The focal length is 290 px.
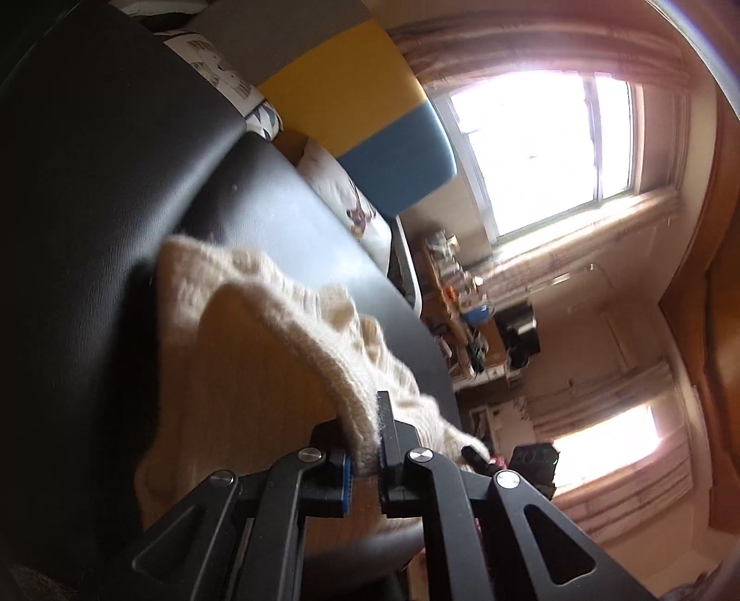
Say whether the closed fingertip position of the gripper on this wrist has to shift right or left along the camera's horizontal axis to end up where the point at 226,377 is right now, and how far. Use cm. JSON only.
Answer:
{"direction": "left", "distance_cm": 6.5}

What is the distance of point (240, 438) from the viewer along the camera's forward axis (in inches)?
4.79

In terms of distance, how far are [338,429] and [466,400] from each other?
2956mm

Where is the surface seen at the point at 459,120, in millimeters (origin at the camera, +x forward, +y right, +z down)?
(1058, 457, -964)

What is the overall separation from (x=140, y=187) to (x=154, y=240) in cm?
4.5

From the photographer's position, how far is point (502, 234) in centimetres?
174.1

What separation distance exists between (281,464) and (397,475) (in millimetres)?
35

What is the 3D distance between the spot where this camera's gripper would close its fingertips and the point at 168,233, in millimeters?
166

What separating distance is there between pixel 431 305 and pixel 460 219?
0.591 metres

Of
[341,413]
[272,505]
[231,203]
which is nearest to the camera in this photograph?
[272,505]

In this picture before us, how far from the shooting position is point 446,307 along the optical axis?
4.394 feet

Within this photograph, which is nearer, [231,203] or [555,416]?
[231,203]

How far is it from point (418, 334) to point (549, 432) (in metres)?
2.672

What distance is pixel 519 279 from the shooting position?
170.2cm

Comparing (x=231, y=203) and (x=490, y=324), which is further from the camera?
(x=490, y=324)

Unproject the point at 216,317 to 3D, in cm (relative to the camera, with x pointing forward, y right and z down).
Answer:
(12.7, -7.3, -0.2)

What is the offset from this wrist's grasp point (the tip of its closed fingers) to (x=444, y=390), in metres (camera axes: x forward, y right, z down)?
(0.559, 0.205, 0.142)

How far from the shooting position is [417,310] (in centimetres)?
92.9

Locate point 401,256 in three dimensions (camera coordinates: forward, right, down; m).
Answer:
(1.045, 0.143, -0.243)

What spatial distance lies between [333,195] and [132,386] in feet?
2.470

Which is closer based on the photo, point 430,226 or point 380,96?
point 380,96

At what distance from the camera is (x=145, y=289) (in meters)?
0.130

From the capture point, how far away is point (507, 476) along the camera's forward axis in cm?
6.5

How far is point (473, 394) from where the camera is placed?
8.968ft

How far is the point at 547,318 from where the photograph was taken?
2.506 m

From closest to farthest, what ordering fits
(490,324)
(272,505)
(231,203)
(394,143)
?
(272,505), (231,203), (394,143), (490,324)

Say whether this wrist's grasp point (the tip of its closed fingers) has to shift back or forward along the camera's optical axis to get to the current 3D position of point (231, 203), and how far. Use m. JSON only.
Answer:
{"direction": "forward", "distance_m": 0.094}
